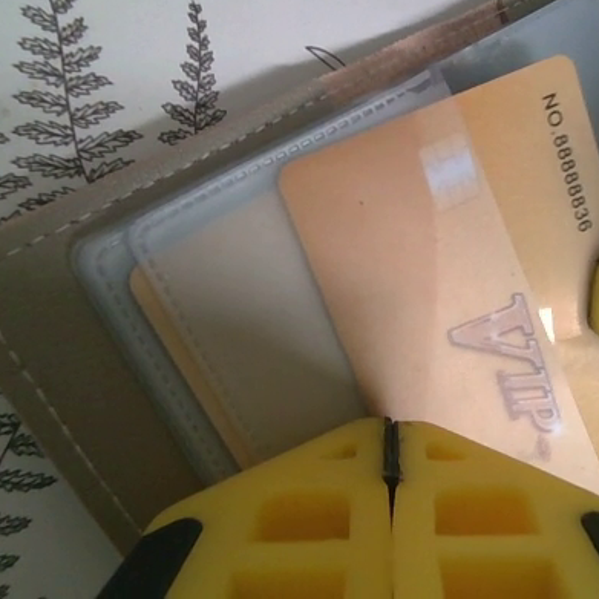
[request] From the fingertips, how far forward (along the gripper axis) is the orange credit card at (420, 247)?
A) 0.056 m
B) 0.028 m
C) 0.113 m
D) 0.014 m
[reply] D
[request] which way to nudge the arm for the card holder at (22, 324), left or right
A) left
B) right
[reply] A
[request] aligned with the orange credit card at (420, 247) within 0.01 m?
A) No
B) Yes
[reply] A
